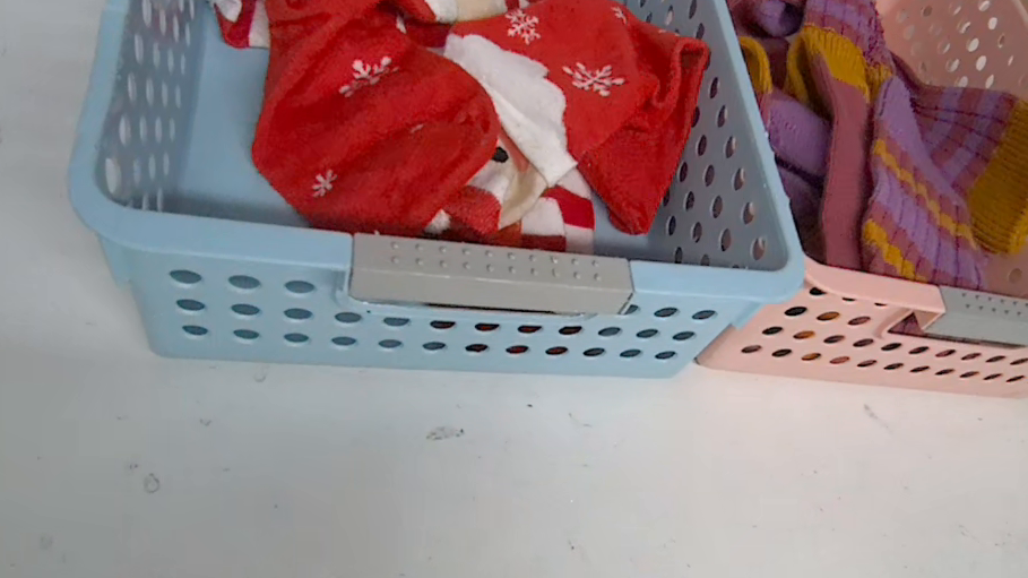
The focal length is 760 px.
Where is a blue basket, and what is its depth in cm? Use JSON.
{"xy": [249, 289], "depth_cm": 21.5}
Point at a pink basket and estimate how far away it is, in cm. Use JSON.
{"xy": [1010, 326], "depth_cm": 28.5}
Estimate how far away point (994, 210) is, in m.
0.411
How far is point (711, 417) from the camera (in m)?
0.317
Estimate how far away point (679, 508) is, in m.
0.291
